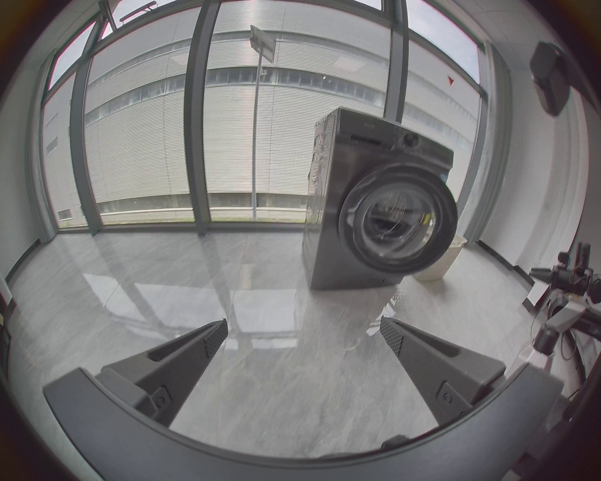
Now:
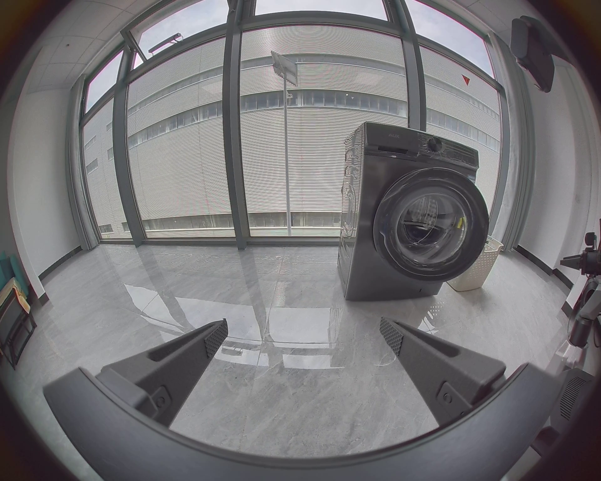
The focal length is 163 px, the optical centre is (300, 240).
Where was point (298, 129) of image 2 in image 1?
[269, 108]
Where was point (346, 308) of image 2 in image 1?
[310, 298]
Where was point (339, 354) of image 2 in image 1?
[303, 346]
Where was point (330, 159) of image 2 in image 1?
[299, 141]
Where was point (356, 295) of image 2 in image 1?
[320, 284]
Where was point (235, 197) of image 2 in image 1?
[194, 180]
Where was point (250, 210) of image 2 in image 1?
[213, 191]
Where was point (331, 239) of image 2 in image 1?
[296, 225]
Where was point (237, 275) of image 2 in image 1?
[198, 263]
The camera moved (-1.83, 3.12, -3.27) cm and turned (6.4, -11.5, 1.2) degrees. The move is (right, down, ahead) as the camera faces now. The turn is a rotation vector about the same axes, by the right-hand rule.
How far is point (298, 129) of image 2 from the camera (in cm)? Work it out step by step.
Match in image 1: (269, 108)
Lens distortion: too large to triangulate
Estimated depth ≈ 111.7 cm
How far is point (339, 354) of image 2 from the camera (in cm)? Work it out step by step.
Match in image 1: (303, 346)
Lens distortion: too large to triangulate
Estimated depth ≈ 56.2 cm
